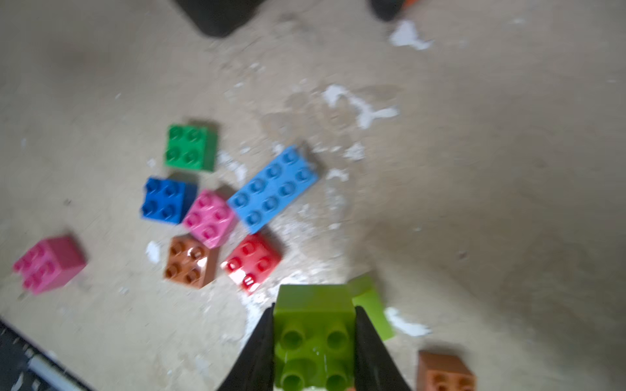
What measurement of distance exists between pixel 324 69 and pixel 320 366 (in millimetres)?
188

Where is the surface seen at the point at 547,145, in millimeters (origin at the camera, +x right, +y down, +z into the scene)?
(179, -35, 167)

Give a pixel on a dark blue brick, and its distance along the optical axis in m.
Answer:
(166,202), 0.172 m

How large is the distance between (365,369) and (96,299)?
247mm

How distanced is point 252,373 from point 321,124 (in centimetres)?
15.9

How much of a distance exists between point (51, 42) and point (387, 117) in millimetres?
320

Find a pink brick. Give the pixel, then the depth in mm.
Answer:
(209,218), 168 mm

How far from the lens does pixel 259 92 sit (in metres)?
0.19

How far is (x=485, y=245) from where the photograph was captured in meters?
0.17

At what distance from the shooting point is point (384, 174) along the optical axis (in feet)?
0.58

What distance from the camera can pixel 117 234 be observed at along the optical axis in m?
0.20

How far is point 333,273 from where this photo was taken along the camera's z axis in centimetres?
17.8

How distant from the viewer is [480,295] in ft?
0.55

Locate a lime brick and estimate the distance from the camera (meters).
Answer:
(313, 352), 0.081 meters

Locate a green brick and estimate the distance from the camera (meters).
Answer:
[189, 147], 0.172 meters

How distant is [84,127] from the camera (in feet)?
0.67

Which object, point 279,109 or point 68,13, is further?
point 68,13

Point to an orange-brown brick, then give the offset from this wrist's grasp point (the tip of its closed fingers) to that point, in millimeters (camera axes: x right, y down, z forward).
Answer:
(189, 262), offset (-94, -2, 74)

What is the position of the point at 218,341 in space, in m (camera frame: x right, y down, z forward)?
(-0.078, 0.115, 0.185)

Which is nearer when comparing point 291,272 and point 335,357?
point 335,357

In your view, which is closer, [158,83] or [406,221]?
[406,221]

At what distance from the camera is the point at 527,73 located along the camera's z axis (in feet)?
0.56

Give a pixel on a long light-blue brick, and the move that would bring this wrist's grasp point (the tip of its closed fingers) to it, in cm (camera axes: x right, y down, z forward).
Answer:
[272, 190], offset (-3.0, -5.4, 6.9)
